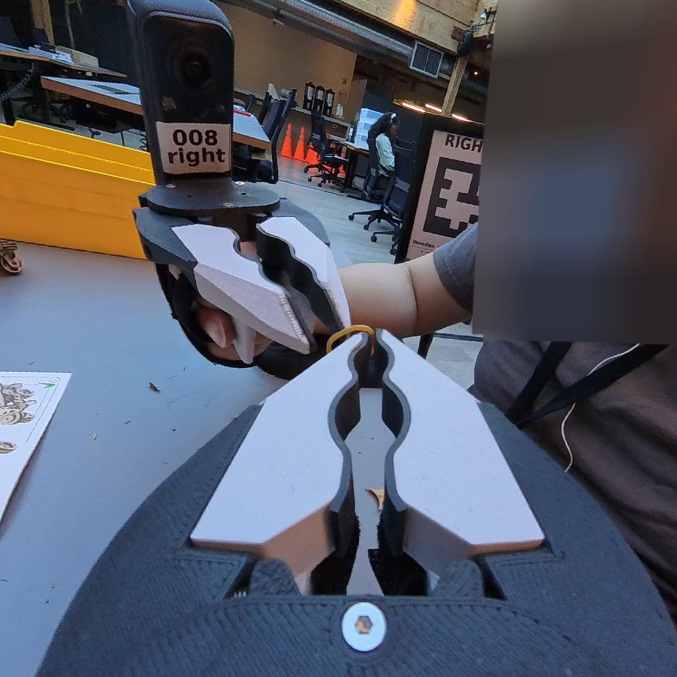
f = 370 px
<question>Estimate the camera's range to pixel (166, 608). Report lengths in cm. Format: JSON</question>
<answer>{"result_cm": 5.6}</answer>
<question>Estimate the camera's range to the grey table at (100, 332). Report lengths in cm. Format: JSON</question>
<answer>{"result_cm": 38.2}</answer>
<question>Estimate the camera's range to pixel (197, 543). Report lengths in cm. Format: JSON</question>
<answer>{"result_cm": 6.5}</answer>
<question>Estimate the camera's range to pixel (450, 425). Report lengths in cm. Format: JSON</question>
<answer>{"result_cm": 8.5}</answer>
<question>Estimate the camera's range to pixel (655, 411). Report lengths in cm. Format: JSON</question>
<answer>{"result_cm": 24.7}</answer>
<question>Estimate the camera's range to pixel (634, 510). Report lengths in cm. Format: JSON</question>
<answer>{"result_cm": 25.2}</answer>
